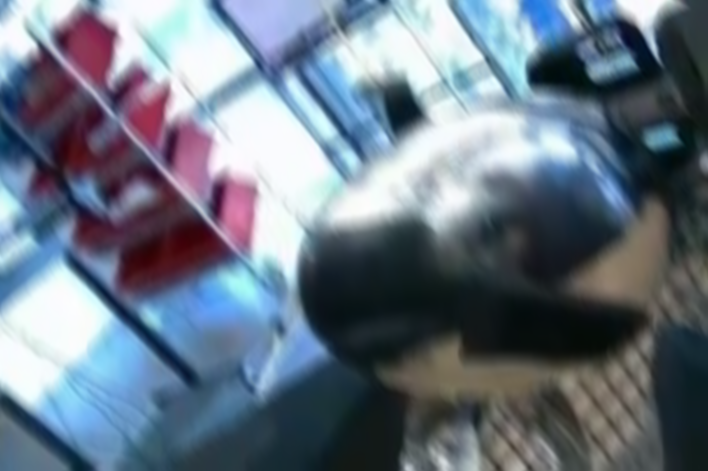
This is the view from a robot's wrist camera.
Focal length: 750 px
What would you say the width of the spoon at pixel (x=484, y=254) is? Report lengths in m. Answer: 0.047 meters
